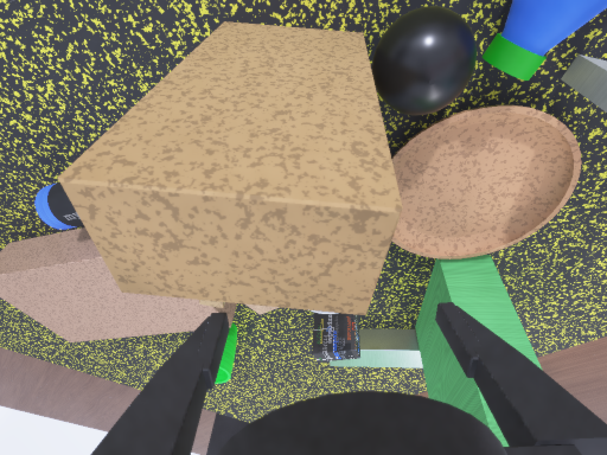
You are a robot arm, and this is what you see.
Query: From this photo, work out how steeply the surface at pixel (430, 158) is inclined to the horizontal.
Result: 0 deg
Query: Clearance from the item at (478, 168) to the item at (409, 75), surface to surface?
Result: 21 mm
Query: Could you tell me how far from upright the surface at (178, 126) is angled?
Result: 0 deg
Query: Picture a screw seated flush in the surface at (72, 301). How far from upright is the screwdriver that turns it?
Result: 0 deg
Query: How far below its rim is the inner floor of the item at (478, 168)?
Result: 12 mm
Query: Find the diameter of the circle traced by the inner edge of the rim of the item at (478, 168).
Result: 144 mm
